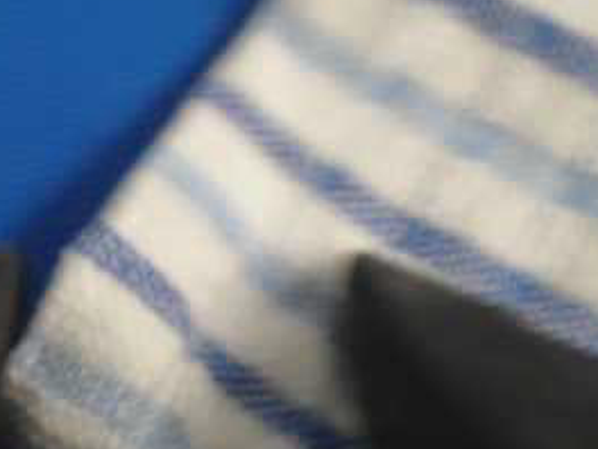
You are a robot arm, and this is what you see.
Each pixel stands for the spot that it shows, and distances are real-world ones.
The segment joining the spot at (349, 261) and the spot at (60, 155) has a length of 4 cm.
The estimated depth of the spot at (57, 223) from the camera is 16 cm.
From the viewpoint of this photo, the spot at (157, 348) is 16 cm away.
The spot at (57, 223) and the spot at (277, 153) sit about 3 cm from each other.
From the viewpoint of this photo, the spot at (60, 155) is 17 cm away.
